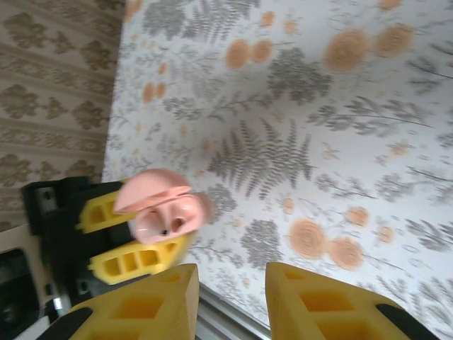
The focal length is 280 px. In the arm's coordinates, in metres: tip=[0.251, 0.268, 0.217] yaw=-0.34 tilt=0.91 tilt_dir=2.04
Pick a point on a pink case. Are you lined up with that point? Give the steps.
Pink case: pixel (170, 212)
Going straight down, the gripper lands at: (388, 231)
Offset right in the picture ≈ -0.068 m
Offset up in the picture ≈ 0.021 m
Picture right, in the arm's axes = (cos(yaw), sin(yaw)) = (cos(-0.34), sin(-0.34)) = (0.943, -0.333)
Picture up, in the arm's axes = (-sin(yaw), cos(yaw)) = (0.333, 0.943)
Move = offset right · picture right + offset up · picture up = -0.068 · (0.943, -0.333) + 0.021 · (0.333, 0.943) = (-0.057, 0.042) m
New position = tip + move = (0.251, 0.268) + (-0.057, 0.042) = (0.194, 0.310) m
Distance to move = √((-0.057)² + 0.042²) = 0.071 m
Lined up (within 0.02 m)? 0.071 ≥ 0.02, so no
